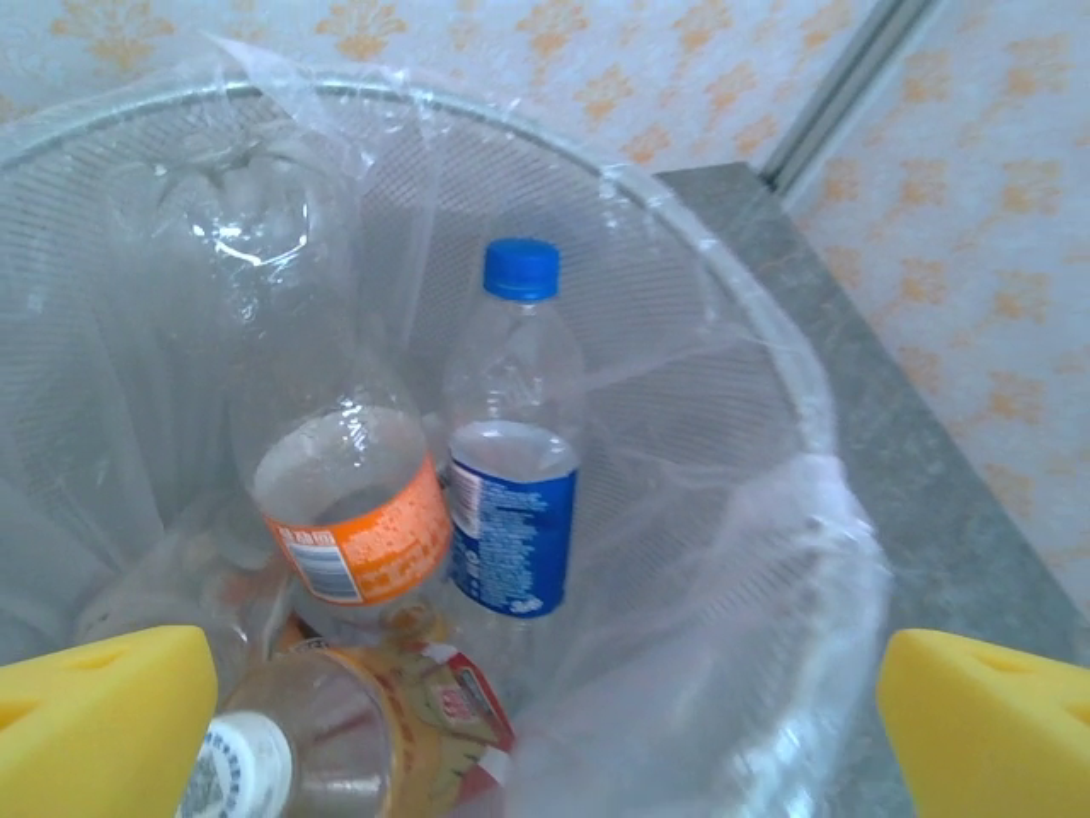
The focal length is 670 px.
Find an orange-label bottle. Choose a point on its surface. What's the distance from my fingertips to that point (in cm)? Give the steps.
Where the fingertips would meet: at (545, 658), depth ≈ 9.4 cm
Orange-label bottle: at (361, 561), depth ≈ 25.1 cm
Ahead = object depth - fingertip depth = 25.1 - 9.4 = 15.7 cm
Right of the fingertips ≈ -6.7 cm
Down from the fingertips ≈ 2.2 cm
Distance = √(ahead² + right² + down²) = √(15.7² + (-6.7)² + 2.2²) = 17.2 cm
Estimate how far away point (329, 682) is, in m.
0.220
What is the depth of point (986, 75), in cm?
57.2
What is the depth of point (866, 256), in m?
0.719
